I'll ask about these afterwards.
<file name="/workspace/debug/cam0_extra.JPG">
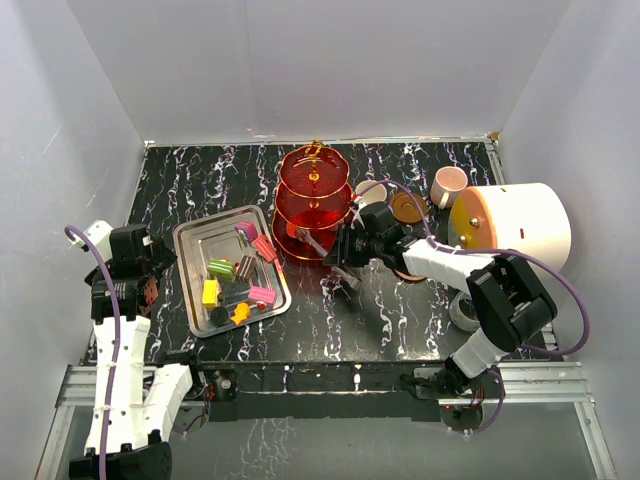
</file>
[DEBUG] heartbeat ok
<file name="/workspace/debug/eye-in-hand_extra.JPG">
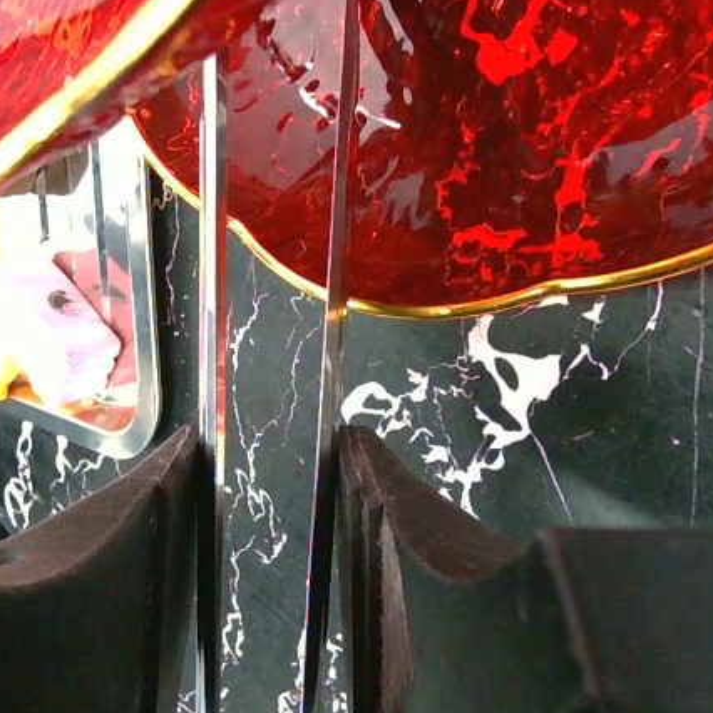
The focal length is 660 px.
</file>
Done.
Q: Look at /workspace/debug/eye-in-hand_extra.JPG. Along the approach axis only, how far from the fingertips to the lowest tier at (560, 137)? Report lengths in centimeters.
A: That'd be 6 cm.
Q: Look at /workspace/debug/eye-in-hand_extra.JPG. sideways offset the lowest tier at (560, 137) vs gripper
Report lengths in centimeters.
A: 7 cm right, more or less.
